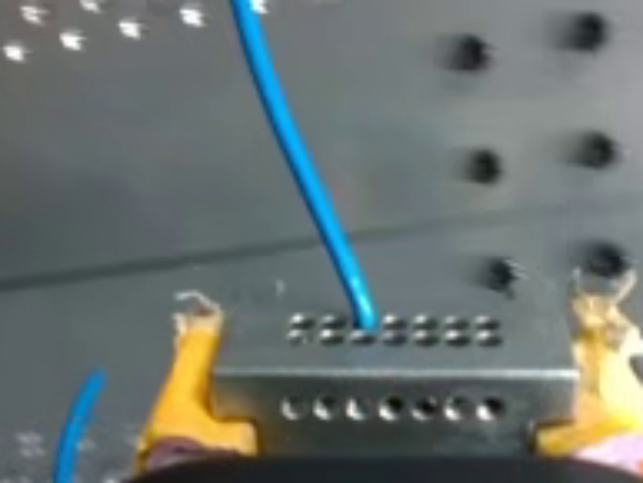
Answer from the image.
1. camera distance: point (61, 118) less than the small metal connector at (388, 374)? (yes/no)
no
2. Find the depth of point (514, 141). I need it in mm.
approximately 281 mm
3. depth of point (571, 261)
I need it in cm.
approximately 28.1 cm
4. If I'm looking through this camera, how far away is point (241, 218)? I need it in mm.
approximately 312 mm
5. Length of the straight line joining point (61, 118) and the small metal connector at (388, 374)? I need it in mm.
approximately 232 mm
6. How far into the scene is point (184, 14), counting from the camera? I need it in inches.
approximately 12.1 in
